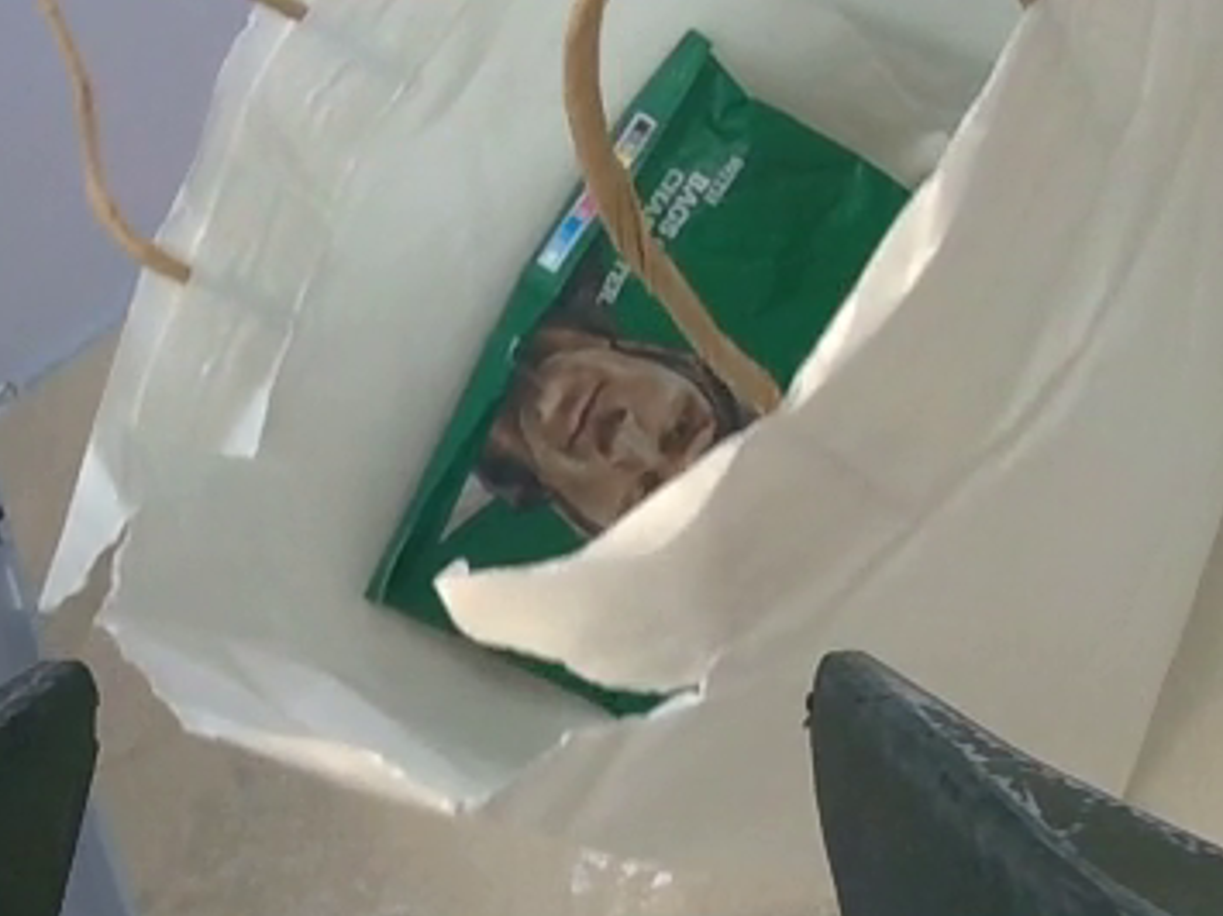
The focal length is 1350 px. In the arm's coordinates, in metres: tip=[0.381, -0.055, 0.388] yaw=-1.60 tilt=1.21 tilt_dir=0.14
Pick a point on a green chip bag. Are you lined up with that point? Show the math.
Green chip bag: pixel (587, 408)
Spot straight below the gripper: (746, 790)
Offset right in the image ≈ -0.065 m
Offset up in the image ≈ 0.124 m
Image right, in the arm's axes = (cos(yaw), sin(yaw)) = (cos(-1.60), sin(-1.60)) = (-0.029, -1.000)
Image up, in the arm's axes = (-sin(yaw), cos(yaw)) = (1.000, -0.029)
Move = offset right × image right + offset up × image up = -0.065 × (-0.029, -1.000) + 0.124 × (1.000, -0.029) = (0.126, 0.061) m
Target = tip + move = (0.381, -0.055) + (0.126, 0.061) = (0.507, 0.006) m
Distance to move = √(0.126² + 0.061²) = 0.140 m
Lined up (within 0.02 m)? 0.140 ≥ 0.02, so no
